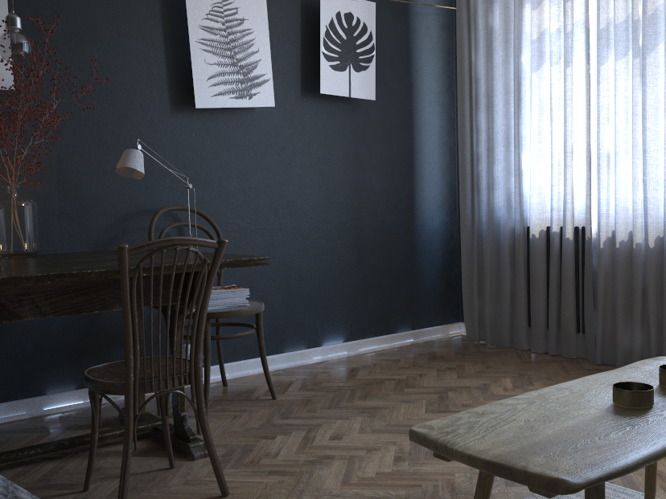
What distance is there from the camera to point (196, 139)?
366cm

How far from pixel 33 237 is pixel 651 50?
2.97 m

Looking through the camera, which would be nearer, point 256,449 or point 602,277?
point 256,449

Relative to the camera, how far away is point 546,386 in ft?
11.2

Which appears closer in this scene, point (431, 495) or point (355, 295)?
point (431, 495)

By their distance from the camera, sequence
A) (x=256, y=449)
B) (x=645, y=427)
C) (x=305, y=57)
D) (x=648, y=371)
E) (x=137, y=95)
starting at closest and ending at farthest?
(x=645, y=427) < (x=648, y=371) < (x=256, y=449) < (x=137, y=95) < (x=305, y=57)

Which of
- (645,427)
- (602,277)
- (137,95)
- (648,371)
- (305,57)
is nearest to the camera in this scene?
(645,427)

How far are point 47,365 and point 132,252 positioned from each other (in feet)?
5.27

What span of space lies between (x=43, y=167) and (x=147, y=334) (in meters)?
0.93

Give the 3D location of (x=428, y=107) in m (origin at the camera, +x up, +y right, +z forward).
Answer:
(0.92, 0.62, 4.64)

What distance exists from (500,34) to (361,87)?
35.1 inches

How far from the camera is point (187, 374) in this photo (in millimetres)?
2140

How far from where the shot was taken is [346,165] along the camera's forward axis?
13.9 ft

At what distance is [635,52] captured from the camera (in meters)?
3.53

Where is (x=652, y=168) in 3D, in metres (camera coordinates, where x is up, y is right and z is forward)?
(0.40, 1.58, 3.50)

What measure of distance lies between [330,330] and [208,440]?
205cm

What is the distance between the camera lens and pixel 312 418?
3.01 meters

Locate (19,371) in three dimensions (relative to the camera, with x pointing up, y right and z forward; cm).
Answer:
(-54, -139, 318)

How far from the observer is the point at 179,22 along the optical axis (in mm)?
3590

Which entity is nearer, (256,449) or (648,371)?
(648,371)

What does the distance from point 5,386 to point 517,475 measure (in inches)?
111

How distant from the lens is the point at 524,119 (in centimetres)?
418

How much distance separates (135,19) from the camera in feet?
11.3
